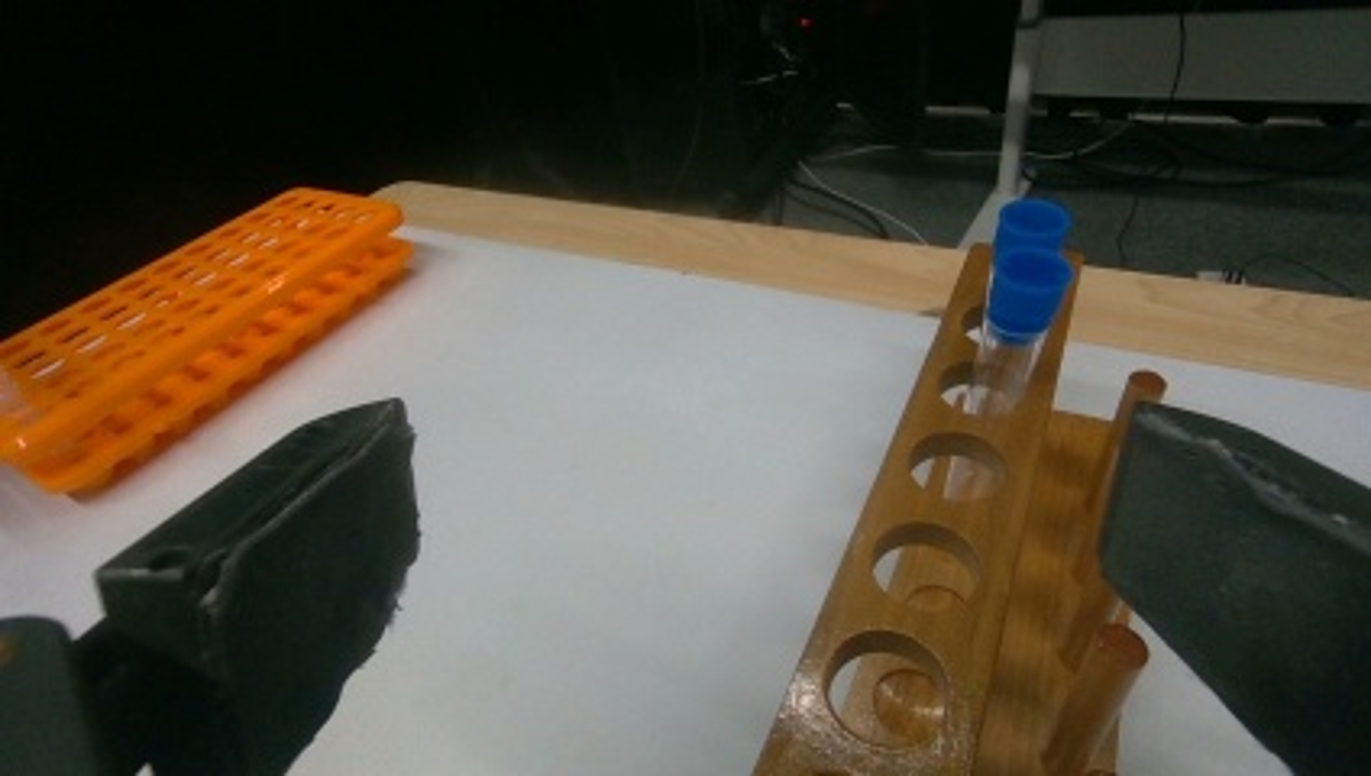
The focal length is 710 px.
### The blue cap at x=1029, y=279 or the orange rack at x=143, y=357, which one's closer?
the blue cap

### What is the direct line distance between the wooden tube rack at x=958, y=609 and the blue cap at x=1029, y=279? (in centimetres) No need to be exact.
around 8 centimetres

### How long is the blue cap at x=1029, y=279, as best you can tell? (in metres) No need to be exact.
around 0.02 metres

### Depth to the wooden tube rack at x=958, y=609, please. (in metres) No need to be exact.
around 0.14 metres

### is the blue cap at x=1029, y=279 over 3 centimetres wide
no

